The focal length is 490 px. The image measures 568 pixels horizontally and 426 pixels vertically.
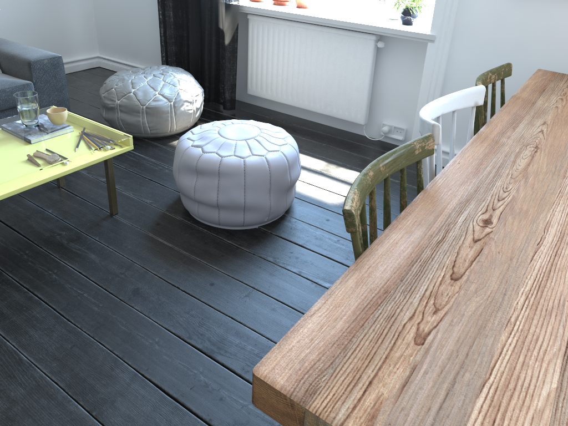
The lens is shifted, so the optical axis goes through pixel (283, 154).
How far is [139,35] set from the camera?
4197mm

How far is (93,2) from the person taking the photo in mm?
4414

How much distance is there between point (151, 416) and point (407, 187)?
1.78 m

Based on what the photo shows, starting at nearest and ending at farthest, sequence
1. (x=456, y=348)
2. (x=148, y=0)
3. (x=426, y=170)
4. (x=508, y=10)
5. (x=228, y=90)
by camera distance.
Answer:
(x=456, y=348) < (x=426, y=170) < (x=508, y=10) < (x=228, y=90) < (x=148, y=0)

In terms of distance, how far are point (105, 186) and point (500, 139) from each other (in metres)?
1.93

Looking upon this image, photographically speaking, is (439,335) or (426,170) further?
(426,170)

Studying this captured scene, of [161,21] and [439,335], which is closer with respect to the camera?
[439,335]

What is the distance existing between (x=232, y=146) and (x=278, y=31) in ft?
4.81

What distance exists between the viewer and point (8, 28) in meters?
3.88

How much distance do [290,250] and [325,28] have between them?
5.38 feet

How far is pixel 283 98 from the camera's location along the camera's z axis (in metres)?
3.55

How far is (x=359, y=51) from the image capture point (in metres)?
3.09

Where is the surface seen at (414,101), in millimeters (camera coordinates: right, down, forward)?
(825, -334, 3083)

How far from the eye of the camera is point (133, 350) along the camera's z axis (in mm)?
1586

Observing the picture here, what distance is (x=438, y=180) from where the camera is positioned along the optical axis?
1.21 m

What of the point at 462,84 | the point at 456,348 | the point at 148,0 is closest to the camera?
the point at 456,348

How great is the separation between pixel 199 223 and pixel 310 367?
1.67m

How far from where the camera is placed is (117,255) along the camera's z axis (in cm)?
203

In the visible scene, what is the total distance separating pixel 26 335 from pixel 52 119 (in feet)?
3.20

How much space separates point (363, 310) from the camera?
779 mm

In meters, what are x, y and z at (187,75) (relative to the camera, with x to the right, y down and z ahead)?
(-0.66, -0.54, 3.33)

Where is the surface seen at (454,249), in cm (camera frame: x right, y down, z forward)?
(33, 18, 95)

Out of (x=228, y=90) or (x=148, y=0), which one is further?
(x=148, y=0)
